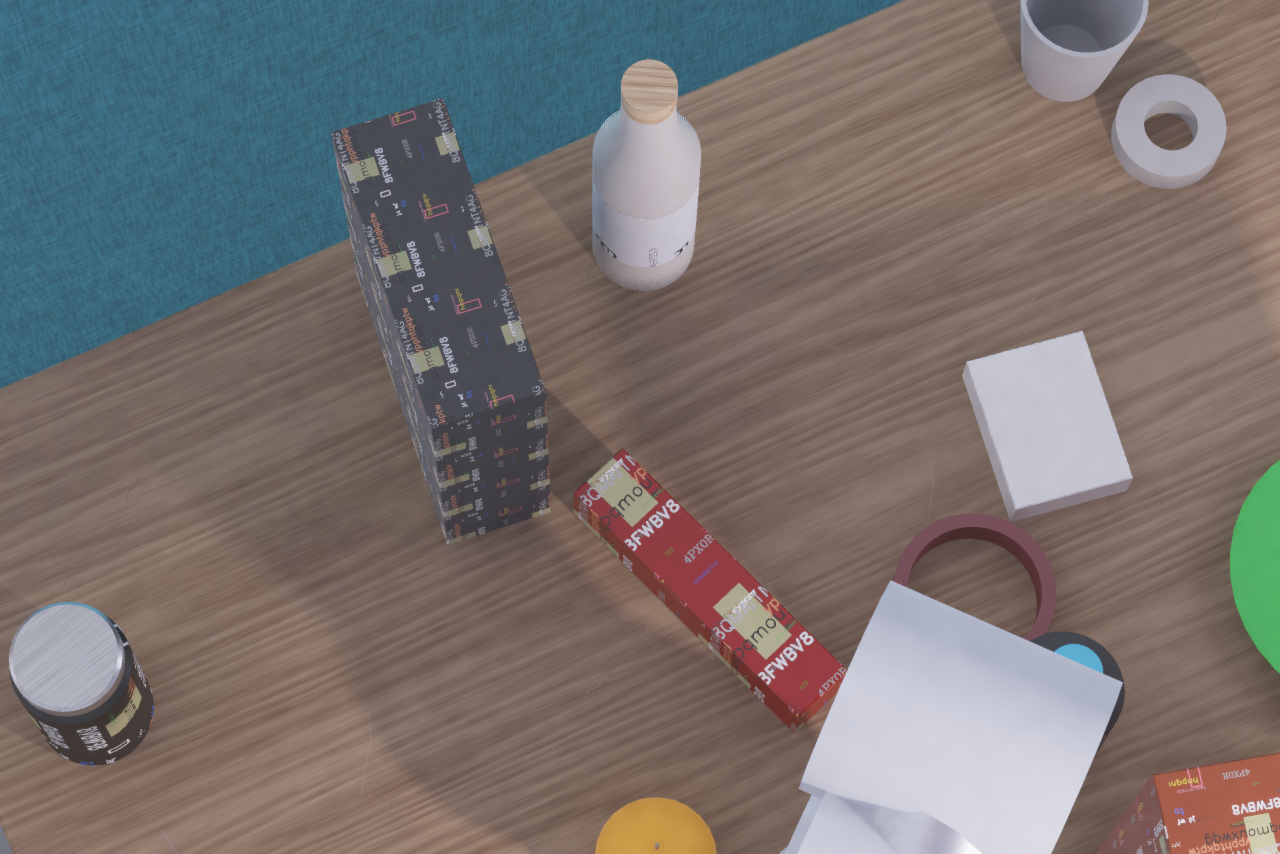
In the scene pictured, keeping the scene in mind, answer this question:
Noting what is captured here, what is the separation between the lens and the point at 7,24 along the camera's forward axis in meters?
2.40

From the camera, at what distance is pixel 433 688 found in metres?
1.98

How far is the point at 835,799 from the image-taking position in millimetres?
1560

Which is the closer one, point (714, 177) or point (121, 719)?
point (121, 719)

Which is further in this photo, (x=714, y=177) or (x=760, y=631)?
(x=714, y=177)

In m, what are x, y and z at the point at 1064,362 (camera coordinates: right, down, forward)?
(0.244, -0.037, 2.013)

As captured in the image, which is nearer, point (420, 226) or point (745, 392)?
point (420, 226)

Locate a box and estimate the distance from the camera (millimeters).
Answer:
(445, 320), 1813 millimeters

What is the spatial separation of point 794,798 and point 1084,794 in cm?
16.3

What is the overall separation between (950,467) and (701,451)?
0.14 metres

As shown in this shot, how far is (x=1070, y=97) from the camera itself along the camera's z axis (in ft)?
6.84

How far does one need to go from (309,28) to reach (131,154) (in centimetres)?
17.9

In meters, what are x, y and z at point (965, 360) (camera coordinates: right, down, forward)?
(0.190, -0.039, 2.041)

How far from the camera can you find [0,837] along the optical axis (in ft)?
9.43

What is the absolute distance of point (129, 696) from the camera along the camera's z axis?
6.171 ft

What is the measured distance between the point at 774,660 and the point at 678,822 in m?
0.11

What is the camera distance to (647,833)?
189.0 cm

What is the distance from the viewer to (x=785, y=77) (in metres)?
2.10
